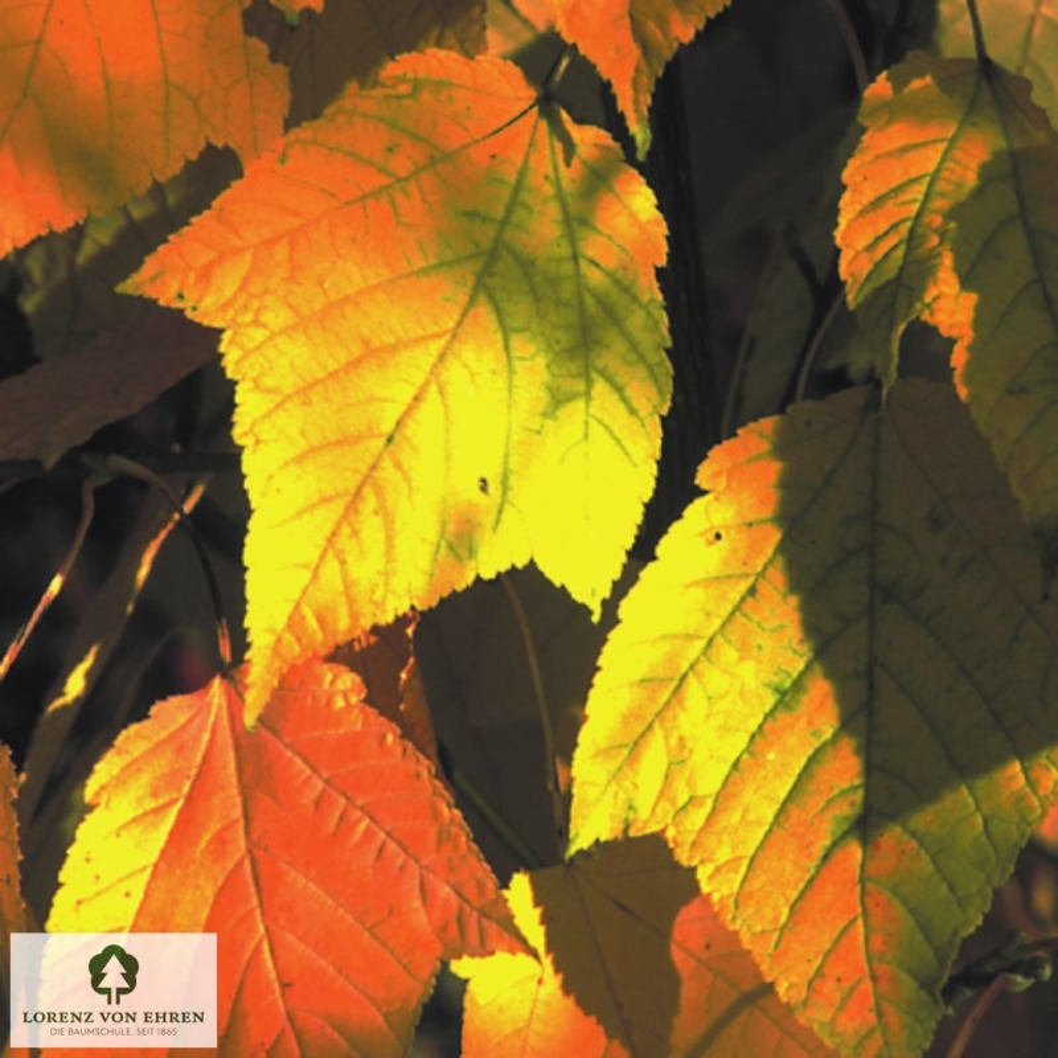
Operator: need width of the autumn leaf @ x=427, y=353
Give it in m.
Robot: 0.081 metres
Operator: Depth reading at the autumn leaf @ x=427, y=353? Give it in m.
Robot: 0.294 metres
Operator: Estimate depth: the stem @ x=542, y=710. Give it in m.
Robot: 0.355 metres
